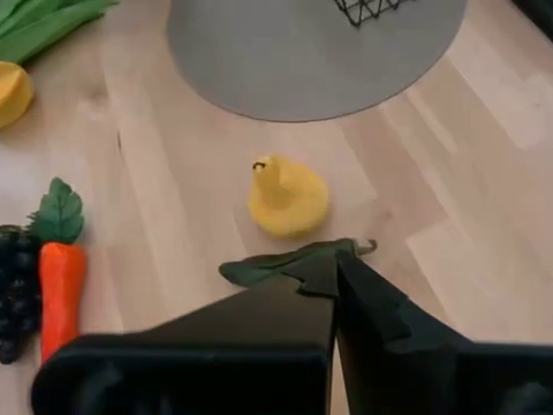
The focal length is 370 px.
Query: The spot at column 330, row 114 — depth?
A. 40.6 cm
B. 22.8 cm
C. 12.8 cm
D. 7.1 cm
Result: A
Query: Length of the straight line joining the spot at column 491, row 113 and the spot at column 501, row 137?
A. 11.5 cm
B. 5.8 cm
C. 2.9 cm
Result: C
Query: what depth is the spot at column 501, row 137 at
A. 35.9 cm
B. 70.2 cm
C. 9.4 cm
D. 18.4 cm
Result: A
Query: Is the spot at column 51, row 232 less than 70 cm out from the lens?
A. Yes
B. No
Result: A
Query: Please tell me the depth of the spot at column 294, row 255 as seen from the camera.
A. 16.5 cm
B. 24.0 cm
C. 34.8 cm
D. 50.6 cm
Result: C
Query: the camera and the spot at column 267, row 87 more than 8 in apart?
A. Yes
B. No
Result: A
